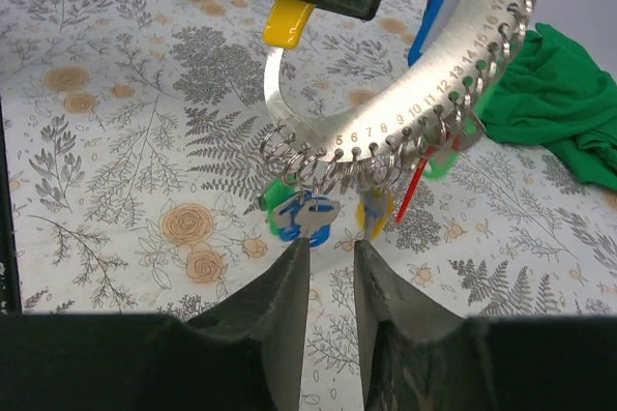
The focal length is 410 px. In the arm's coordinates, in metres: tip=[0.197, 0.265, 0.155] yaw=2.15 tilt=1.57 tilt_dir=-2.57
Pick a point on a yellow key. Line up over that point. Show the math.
Yellow key: pixel (289, 16)
Where the gripper would land: (296, 373)
Offset right in the image ≈ -0.026 m
Offset up in the image ≈ 0.094 m
Image right, in the arm's axes = (cos(yaw), sin(yaw)) = (cos(2.15), sin(2.15)) = (-0.547, 0.837)
Image up, in the arm's axes = (-sin(yaw), cos(yaw)) = (-0.837, -0.547)
Move = offset right × image right + offset up × image up = -0.026 × (-0.547, 0.837) + 0.094 × (-0.837, -0.547) = (-0.064, -0.073) m
Goal = tip + move = (0.197, 0.265) + (-0.064, -0.073) = (0.133, 0.192) m
Length of the move = √((-0.064)² + (-0.073)²) = 0.097 m
Lined up before moving (within 0.02 m)? 0.097 ≥ 0.02, so no
